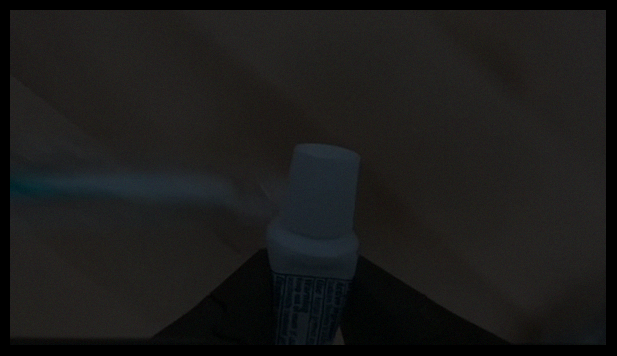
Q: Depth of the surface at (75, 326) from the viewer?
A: It's about 13.8 centimeters away.
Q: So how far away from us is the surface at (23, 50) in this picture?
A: 11.4 centimeters, roughly.
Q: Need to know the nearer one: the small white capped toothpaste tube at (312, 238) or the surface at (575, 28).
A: Closer: the small white capped toothpaste tube at (312, 238)
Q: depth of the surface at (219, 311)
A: About 6.6 centimeters from the camera.
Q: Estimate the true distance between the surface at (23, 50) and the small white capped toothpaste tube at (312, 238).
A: Close to 10.8 centimeters.
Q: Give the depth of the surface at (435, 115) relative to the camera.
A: 11.5 centimeters from the camera.
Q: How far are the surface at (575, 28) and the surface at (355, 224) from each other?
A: Estimated: 7.9 centimeters.
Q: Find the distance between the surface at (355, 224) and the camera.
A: It's about 12.4 centimeters away.
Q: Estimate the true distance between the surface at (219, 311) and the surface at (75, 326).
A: ~10.9 centimeters
